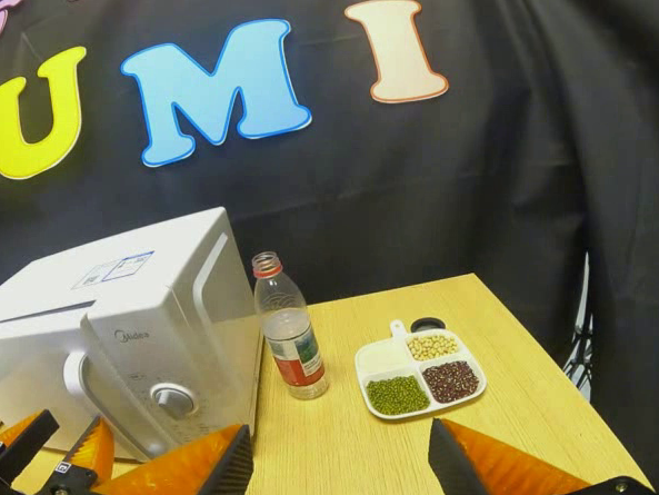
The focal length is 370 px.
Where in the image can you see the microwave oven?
(111, 340)

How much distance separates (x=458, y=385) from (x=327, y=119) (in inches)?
21.94

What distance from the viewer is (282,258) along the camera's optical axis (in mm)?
716

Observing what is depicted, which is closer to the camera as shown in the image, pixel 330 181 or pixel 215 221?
pixel 215 221

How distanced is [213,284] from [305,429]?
8.78 inches

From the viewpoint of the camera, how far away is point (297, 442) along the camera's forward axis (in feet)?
1.159

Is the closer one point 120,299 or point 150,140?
point 120,299

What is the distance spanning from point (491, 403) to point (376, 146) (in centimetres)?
53.7

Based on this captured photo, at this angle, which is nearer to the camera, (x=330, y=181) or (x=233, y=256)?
(x=233, y=256)

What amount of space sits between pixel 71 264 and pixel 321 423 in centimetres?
42.2

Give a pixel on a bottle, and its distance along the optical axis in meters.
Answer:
[287,340], 0.381 meters

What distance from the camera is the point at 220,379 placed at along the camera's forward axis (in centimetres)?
31.9

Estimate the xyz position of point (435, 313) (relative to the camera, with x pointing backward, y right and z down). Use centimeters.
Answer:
(-55.6, 17.4, 12.0)

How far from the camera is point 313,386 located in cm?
41.6

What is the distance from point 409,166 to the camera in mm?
666

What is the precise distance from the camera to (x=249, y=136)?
642 mm

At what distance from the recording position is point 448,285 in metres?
0.632

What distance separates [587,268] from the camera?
2.050 feet

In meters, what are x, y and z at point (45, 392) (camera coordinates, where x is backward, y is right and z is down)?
(-0.263, -0.315, 0.167)
